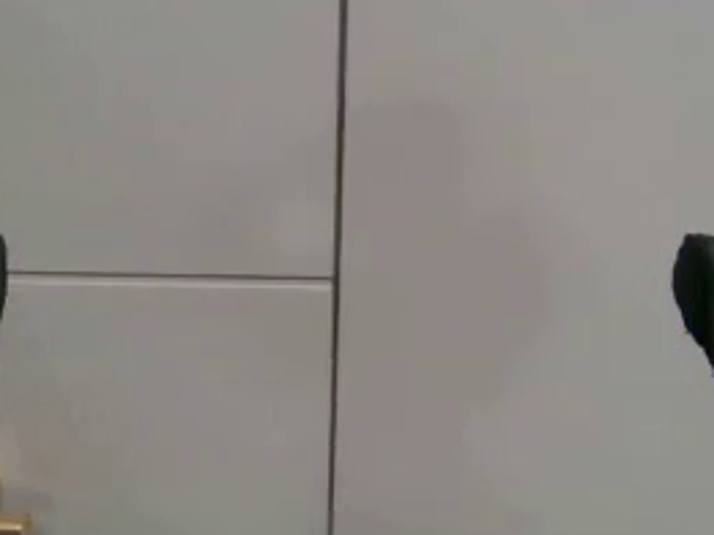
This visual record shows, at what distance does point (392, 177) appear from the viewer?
336 millimetres

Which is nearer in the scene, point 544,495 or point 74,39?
point 74,39

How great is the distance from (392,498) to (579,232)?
0.17 meters

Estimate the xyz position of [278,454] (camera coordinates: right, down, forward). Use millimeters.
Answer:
(-38, 89, 417)

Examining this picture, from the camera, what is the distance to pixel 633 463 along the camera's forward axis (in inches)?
16.73

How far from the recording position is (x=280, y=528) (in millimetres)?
443

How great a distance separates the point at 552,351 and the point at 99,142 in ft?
0.69

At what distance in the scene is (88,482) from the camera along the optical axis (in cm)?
42.0

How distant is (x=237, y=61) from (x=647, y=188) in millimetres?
162

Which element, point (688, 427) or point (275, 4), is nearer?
point (275, 4)

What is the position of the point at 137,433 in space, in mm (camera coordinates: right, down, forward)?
(-103, 77, 404)

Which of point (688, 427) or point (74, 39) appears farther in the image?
point (688, 427)

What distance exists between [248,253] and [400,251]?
0.199 feet

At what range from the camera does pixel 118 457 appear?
1.352ft

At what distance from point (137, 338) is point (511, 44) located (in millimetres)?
192

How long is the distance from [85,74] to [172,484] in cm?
21.3

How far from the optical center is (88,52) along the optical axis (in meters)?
0.29

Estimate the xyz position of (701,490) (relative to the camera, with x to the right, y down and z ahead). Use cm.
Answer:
(16.3, 10.6, 43.4)

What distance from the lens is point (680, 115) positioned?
328mm

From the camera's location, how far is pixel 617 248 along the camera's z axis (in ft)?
1.19

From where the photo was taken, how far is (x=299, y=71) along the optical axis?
0.31 meters
